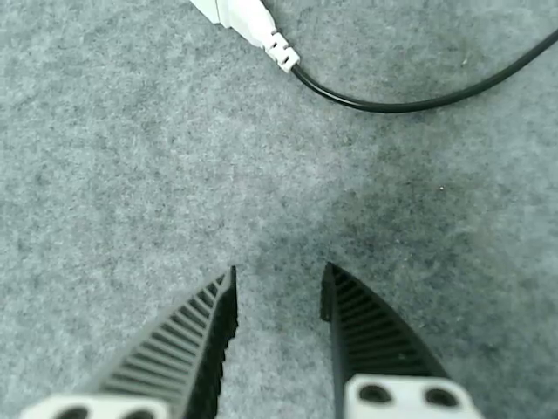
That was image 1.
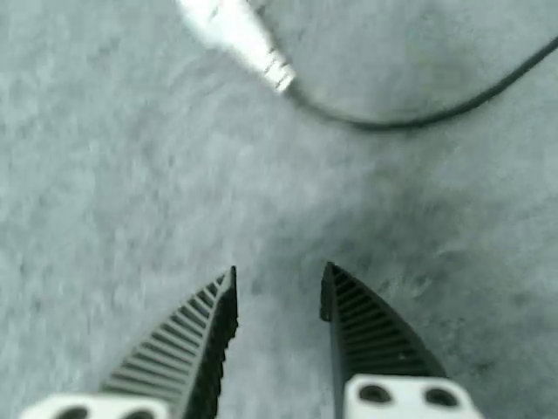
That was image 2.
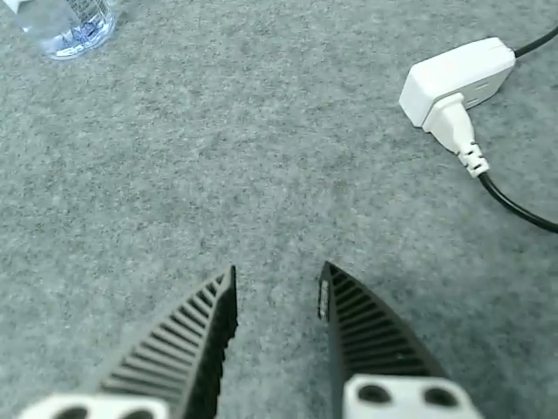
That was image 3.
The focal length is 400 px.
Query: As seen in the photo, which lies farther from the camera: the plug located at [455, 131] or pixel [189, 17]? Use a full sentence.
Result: Depth comparison of the plug located at [455, 131] and pixel [189, 17]: the farther is pixel [189, 17].
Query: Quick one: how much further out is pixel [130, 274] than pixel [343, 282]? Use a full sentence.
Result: The depth gap between pixel [343, 282] and the farther pixel [130, 274] is 9 centimeters.
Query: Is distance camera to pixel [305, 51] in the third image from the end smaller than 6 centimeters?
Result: no
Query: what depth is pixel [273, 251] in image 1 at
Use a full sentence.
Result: Seen from the camera, pixel [273, 251] in image 1 lies at a depth of 14 centimeters.
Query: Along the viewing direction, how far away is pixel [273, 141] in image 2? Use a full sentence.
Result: The depth of pixel [273, 141] in image 2 is 14 centimeters.
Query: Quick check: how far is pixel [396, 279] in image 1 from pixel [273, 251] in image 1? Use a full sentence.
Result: The Euclidean distance from pixel [396, 279] in image 1 to pixel [273, 251] in image 1 measures 4 centimeters.
